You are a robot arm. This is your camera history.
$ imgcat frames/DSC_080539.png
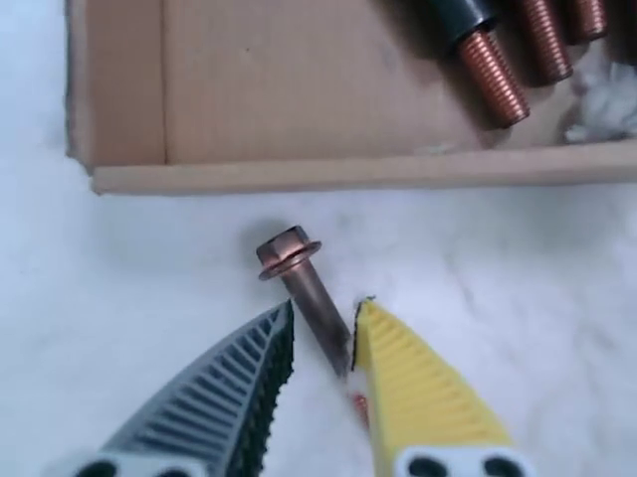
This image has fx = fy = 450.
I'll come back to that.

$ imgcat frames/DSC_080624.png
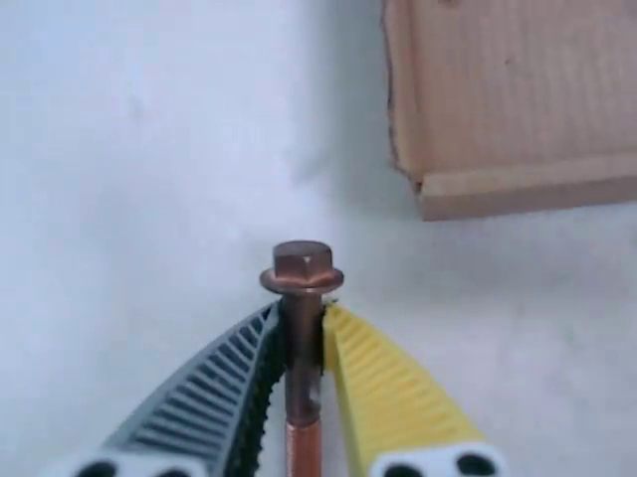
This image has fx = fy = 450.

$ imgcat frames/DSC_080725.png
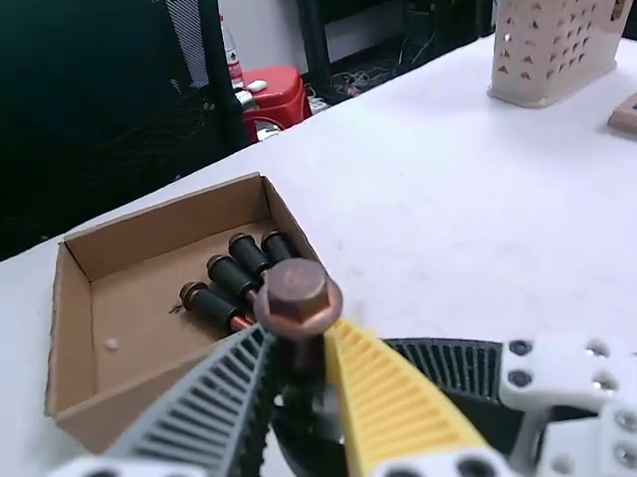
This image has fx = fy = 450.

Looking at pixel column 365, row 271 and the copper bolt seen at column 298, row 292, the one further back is pixel column 365, row 271.
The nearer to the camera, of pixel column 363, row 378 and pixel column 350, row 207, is pixel column 363, row 378.
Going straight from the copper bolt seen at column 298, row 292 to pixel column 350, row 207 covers 33.2 cm.
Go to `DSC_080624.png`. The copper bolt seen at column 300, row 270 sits 11.9 cm from the camera.
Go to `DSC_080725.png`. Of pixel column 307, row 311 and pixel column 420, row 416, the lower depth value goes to pixel column 420, row 416.
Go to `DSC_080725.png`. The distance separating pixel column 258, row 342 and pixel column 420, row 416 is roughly 4.7 cm.
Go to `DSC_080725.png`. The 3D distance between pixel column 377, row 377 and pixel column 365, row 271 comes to 26.7 cm.
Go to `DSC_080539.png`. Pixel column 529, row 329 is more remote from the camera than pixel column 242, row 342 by 8.1 cm.
